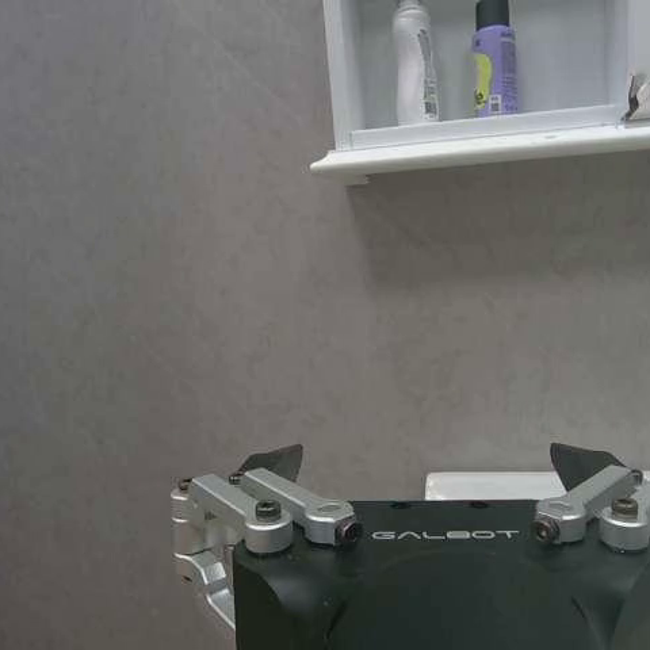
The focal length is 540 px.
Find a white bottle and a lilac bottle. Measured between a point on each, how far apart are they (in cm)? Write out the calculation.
White bottle: pixel (417, 102), depth ≈ 52.2 cm
Lilac bottle: pixel (496, 37), depth ≈ 50.5 cm
Difference in the image plane ≈ 9.3 cm
Depth difference = 52.2 - 50.5 = 1.7 cm
Straight-line distance = √(difference in the image plane² + depth difference²) = √(9.3² + 1.7²) = 9.5 cm
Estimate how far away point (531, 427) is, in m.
0.630
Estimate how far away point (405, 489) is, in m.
0.666
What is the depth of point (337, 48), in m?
0.502
